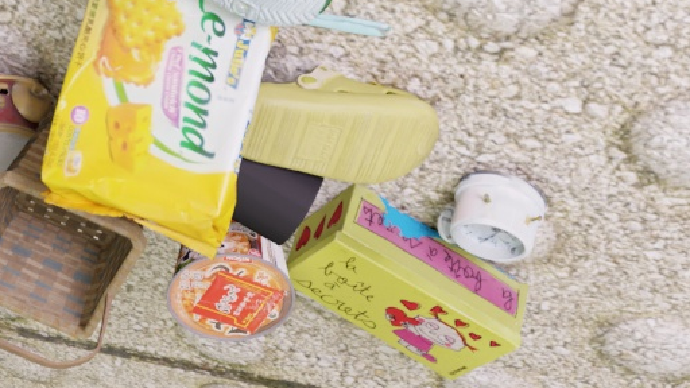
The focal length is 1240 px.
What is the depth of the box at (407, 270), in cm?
123.9
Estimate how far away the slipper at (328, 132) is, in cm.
106.8
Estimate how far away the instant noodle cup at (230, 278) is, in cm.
123.2
